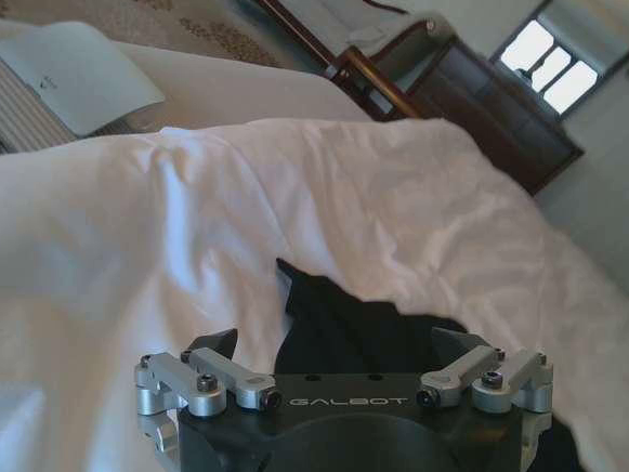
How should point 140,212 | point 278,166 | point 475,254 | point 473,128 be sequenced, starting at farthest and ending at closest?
point 473,128
point 475,254
point 278,166
point 140,212

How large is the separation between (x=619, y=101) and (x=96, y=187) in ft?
11.660

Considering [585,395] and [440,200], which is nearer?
[585,395]

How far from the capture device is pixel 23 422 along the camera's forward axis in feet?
0.657

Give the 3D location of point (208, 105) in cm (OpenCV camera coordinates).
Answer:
(-22.4, -27.5, 90.3)

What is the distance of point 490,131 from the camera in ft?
9.449

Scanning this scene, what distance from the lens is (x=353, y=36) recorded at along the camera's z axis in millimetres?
3008

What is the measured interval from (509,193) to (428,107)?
6.235ft

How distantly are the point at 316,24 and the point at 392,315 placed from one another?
2.952m

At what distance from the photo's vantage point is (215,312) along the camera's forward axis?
308 mm

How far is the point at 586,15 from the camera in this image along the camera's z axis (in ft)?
9.392

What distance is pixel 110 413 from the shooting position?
0.228 meters

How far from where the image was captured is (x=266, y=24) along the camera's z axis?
341.7cm

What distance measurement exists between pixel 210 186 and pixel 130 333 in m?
0.136

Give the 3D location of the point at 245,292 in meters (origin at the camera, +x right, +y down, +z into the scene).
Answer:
(-0.054, 0.044, 0.333)

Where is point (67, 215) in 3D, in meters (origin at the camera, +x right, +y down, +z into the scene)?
(-0.150, -0.012, 0.258)

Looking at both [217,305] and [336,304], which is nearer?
[217,305]

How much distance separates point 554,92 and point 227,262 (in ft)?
11.186

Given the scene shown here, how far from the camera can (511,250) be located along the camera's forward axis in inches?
34.07

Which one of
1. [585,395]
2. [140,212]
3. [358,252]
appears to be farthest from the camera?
[585,395]

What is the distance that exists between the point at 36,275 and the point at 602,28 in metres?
3.610

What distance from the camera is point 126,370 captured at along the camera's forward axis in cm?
24.7

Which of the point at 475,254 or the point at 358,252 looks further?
the point at 475,254
